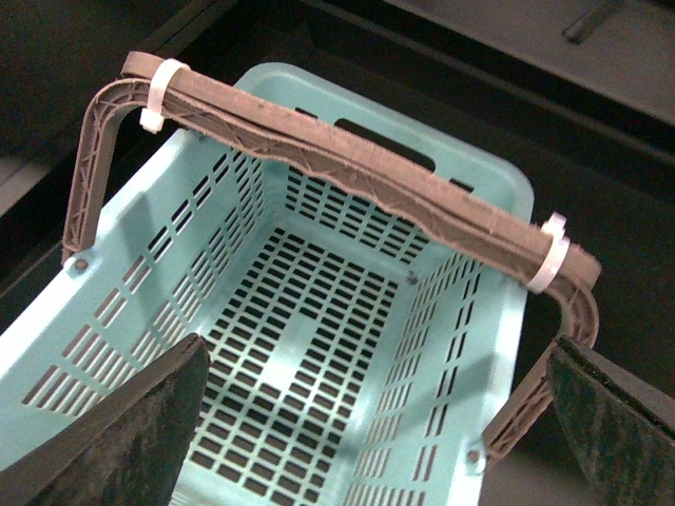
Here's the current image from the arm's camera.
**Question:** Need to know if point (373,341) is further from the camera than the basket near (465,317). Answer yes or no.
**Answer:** yes

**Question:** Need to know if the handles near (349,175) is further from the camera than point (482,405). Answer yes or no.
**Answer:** no

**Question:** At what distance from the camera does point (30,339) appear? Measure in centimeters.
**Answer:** Close to 23.6 centimeters.

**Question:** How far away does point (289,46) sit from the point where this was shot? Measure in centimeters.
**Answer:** Close to 68.8 centimeters.

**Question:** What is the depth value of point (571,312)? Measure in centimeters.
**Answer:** It's about 20.6 centimeters away.

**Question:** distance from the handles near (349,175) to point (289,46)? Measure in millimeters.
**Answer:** Roughly 574 millimeters in a straight line.

